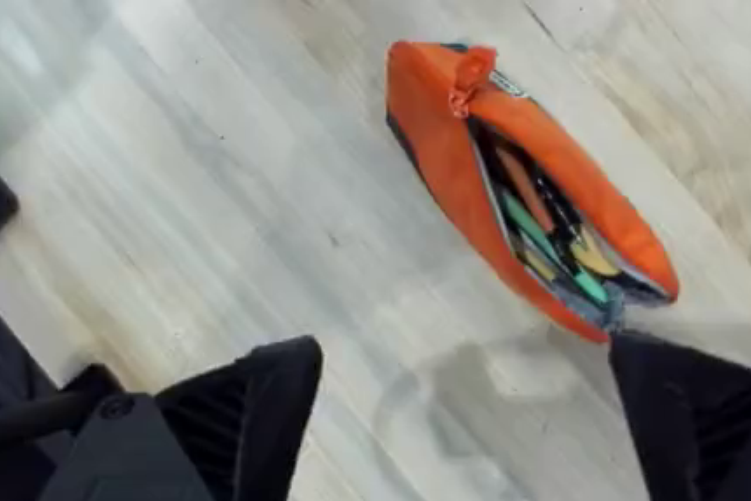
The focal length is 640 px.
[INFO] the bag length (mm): 216
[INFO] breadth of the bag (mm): 88
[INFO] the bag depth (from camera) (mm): 407
